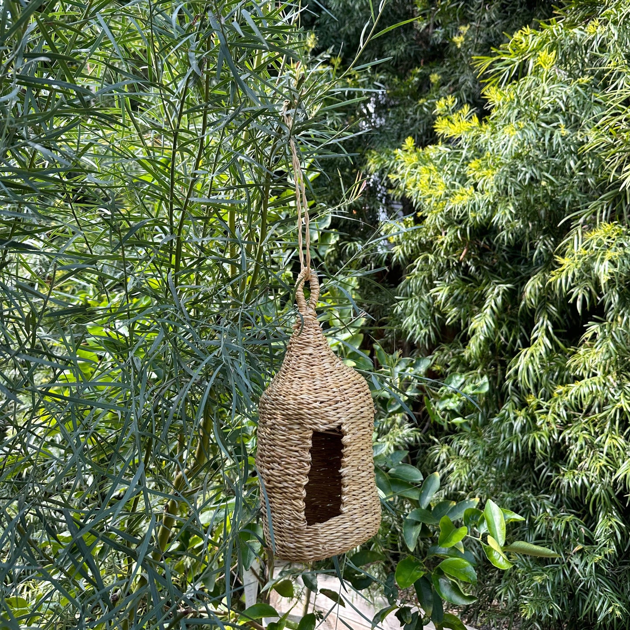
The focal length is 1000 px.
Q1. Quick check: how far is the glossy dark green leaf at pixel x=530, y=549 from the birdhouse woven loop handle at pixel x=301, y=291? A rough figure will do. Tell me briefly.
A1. I'd say 41 centimeters.

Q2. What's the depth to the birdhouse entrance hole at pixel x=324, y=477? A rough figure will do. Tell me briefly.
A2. About 101 centimeters.

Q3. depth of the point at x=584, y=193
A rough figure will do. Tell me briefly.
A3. Looks like 143 centimeters.

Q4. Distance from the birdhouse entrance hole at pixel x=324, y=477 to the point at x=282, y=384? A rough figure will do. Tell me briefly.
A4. That's roughly 18 centimeters.

